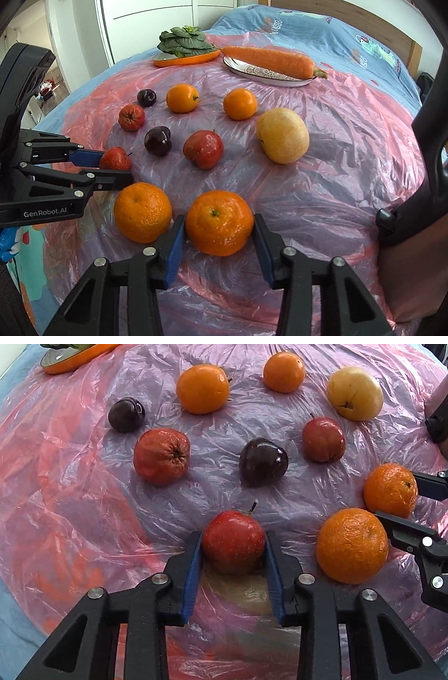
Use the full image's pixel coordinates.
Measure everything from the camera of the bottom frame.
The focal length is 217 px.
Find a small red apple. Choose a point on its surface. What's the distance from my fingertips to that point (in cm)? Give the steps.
Where the fingertips would meet: at (230, 538), depth ≈ 13.1 cm
Small red apple: at (232, 541), depth ≈ 9.9 cm
Forward = object depth - fingertip depth = 9.9 - 13.1 = -3.2 cm
Right of the fingertips ≈ 0.1 cm
Down from the fingertips ≈ -0.7 cm
Distance = √(forward² + right² + down²) = √((-3.2)² + 0.1² + (-0.7)²) = 3.3 cm
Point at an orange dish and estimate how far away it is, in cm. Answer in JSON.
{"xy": [64, 362], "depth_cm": 18.4}
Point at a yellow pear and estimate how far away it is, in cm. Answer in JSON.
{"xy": [354, 393], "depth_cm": 14.7}
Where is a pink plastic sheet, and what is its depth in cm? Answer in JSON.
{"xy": [53, 463], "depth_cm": 11.5}
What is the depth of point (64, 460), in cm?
11.9
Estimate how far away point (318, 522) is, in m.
0.12
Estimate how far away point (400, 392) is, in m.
0.19
